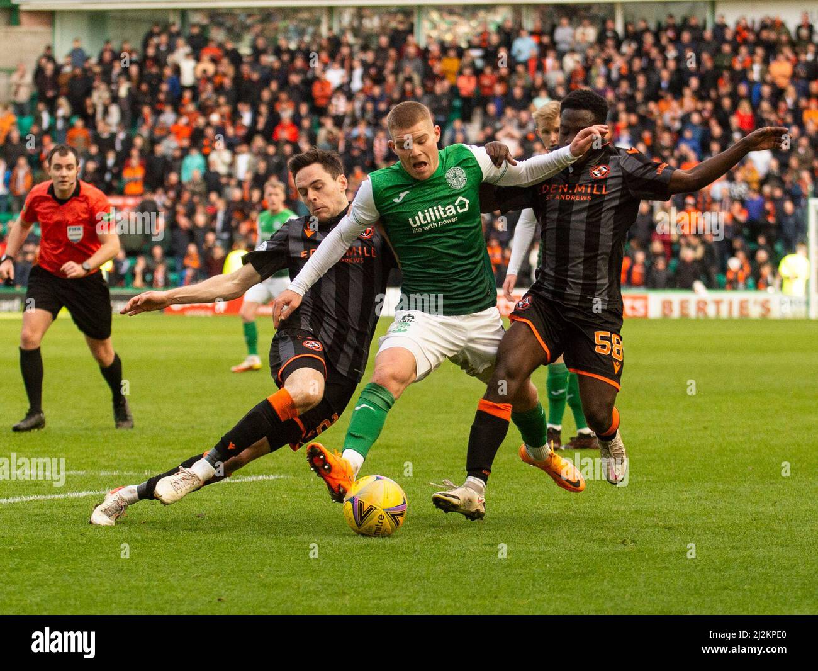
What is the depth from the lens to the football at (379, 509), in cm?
560.9
